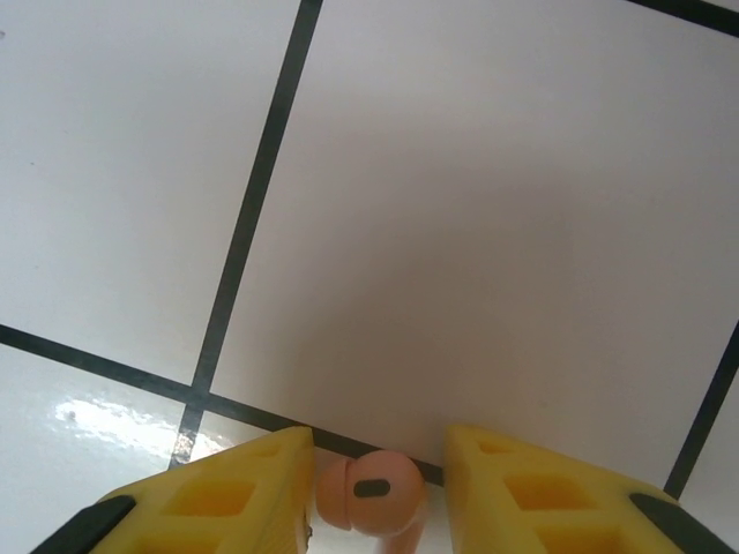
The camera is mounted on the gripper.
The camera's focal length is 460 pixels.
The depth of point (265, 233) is 89 millimeters.
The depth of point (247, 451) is 78 millimeters.
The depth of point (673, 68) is 83 millimeters.
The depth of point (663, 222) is 87 millimeters.
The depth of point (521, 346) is 91 millimeters.
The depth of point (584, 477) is 68 millimeters.
